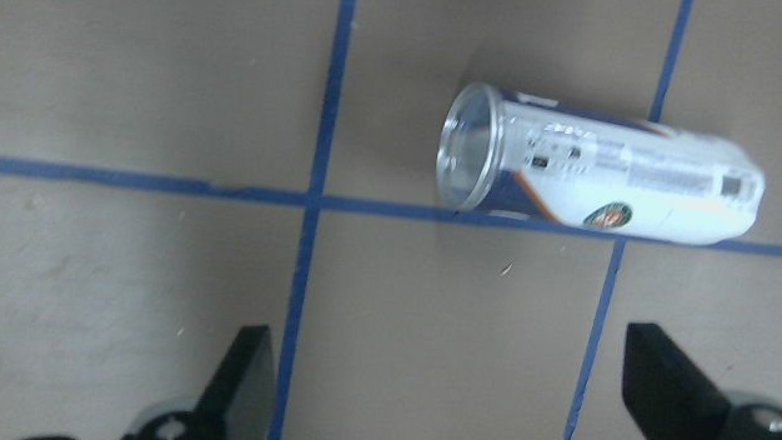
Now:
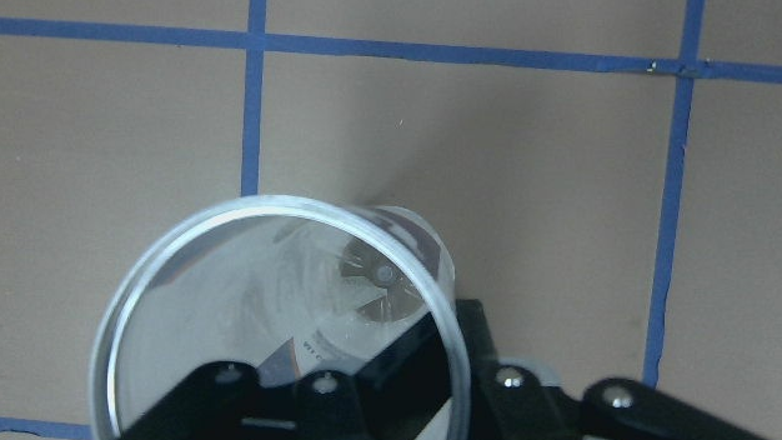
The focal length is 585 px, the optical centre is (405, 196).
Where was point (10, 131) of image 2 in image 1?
out of view
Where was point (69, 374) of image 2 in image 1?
[143, 120]
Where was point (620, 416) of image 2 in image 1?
on the gripper
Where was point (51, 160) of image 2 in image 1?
out of view
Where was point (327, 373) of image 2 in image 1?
on the gripper
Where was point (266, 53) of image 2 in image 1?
out of view
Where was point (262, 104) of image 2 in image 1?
out of view
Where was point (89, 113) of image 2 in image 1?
out of view
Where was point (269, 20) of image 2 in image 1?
out of view
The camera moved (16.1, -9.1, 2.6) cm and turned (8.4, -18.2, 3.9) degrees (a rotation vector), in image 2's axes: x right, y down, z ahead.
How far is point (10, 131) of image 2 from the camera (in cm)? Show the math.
In image 1: out of view, so can't triangulate
Depth by eye ≈ 33.7 cm
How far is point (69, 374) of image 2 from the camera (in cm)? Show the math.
In image 1: (143, 120)
Lens distortion: small
With the camera's turn undone = (143, 120) rotated by (-8.4, 18.2, -3.9) degrees = (344, 220)
Shift in x = 344 − 69 = 275 px
Pixels from centre = 344 − 405 = -61 px
Depth = (focal length × move right − pixels from centre × move ahead) ÷ shift = (585 × 16.1 − (-61) × 2.6) ÷ 275 = (9418.5 − (-158.6)) ÷ 275 = 9577.1 ÷ 275 = 34.8 cm
